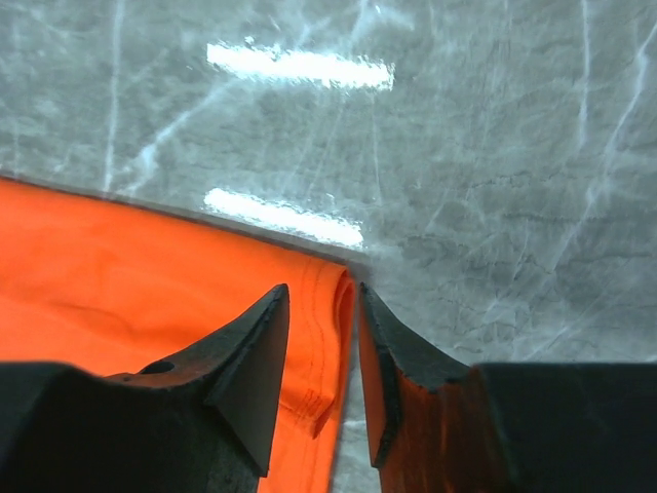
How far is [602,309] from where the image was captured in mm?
151

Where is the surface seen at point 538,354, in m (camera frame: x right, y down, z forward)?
(0.084, 0.046, 0.166)

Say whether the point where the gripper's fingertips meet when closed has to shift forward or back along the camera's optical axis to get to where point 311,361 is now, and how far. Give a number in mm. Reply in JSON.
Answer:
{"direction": "forward", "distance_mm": 52}

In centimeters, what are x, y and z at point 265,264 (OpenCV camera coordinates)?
(-3.5, 1.0, 19.8)

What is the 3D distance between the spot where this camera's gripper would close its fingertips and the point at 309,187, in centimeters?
5.6

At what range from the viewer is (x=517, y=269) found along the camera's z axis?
158mm

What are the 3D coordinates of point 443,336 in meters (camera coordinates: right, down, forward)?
(0.048, 0.041, 0.180)

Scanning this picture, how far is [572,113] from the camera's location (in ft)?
0.443

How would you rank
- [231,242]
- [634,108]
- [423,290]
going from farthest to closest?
[231,242], [423,290], [634,108]

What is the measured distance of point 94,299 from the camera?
271mm

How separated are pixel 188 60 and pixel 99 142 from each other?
81mm

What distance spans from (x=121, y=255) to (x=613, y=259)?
251 millimetres

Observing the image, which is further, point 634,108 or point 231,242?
point 231,242

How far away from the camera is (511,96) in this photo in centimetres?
14.0

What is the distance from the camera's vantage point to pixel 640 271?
142mm

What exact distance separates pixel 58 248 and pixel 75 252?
0.056ft

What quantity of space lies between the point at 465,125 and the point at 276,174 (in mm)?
85

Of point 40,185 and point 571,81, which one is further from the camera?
point 40,185

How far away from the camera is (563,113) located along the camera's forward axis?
0.136m

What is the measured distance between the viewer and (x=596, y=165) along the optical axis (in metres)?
0.137

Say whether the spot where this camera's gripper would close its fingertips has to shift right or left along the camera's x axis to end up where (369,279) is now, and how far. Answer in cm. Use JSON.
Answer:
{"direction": "right", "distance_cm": 2.0}

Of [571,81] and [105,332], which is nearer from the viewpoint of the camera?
[571,81]

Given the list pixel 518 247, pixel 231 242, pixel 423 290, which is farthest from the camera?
pixel 231 242

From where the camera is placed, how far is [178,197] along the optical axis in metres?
0.215

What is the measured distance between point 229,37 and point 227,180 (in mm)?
64

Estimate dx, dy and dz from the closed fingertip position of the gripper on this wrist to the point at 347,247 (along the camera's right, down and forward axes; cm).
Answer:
(1.0, -1.7, 3.6)

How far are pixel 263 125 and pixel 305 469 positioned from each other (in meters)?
0.199
